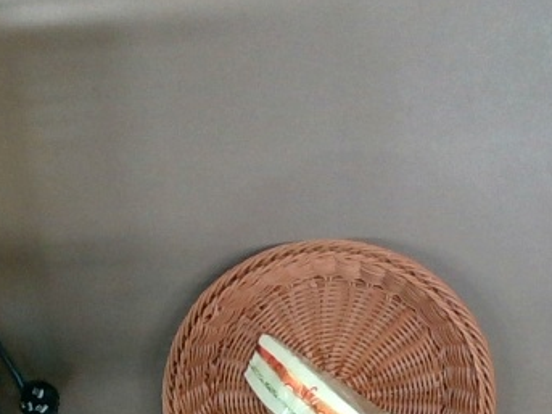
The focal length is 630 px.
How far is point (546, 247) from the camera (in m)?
0.567
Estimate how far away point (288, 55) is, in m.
0.542
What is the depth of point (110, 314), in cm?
59.9
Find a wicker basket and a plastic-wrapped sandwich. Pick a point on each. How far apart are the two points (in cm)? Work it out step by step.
Wicker basket: pixel (356, 306), depth ≈ 57.5 cm
Plastic-wrapped sandwich: pixel (321, 411), depth ≈ 50.7 cm
Gap across the image ≈ 9.1 cm
Depth gap = 57.5 - 50.7 = 6.8 cm
Straight-line distance = √(gap across the image² + depth gap²) = √(9.1² + 6.8²) = 11.4 cm
